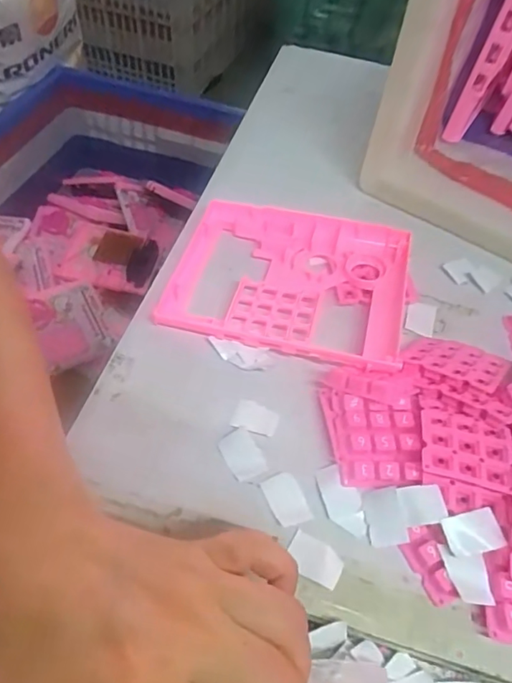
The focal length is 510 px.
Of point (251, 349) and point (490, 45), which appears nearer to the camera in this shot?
point (251, 349)

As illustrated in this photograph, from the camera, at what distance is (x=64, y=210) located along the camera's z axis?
1.026 m

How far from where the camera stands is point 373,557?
0.909 ft

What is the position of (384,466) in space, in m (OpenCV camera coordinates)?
(0.073, 0.071, 0.294)

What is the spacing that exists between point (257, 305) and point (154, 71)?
1.592m

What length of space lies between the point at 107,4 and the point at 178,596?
5.909 feet

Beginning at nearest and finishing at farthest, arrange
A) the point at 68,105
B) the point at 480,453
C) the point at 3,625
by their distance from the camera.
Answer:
the point at 3,625 → the point at 480,453 → the point at 68,105

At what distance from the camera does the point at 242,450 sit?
30.4 cm

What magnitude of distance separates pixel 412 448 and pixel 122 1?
168.8cm

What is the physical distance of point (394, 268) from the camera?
388 millimetres

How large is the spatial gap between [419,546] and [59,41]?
110.5 cm

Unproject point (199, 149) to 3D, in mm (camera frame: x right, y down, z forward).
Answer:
(-118, -401, 1067)

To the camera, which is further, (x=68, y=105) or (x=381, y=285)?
(x=68, y=105)

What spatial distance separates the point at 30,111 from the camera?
1.039 m

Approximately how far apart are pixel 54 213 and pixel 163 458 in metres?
0.879

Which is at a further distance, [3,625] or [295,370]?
[295,370]

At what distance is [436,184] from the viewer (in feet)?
1.471

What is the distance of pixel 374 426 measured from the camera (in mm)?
306

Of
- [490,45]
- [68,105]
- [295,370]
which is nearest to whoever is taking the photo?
[295,370]

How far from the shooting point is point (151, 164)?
3.733ft

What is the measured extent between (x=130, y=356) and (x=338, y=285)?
162 millimetres

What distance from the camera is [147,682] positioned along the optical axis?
0.166 m

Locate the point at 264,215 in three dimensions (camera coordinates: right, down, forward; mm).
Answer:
(7, -104, 422)
